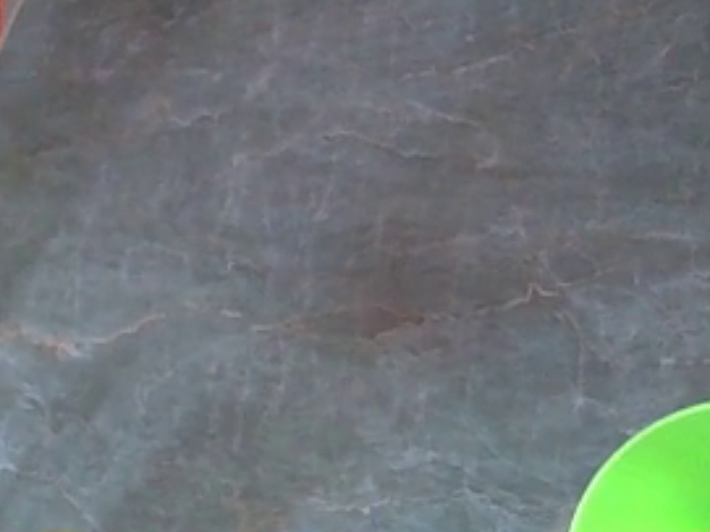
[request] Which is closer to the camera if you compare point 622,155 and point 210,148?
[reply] point 622,155
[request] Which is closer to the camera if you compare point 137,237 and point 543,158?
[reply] point 543,158
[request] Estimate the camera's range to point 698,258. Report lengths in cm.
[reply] 41.2
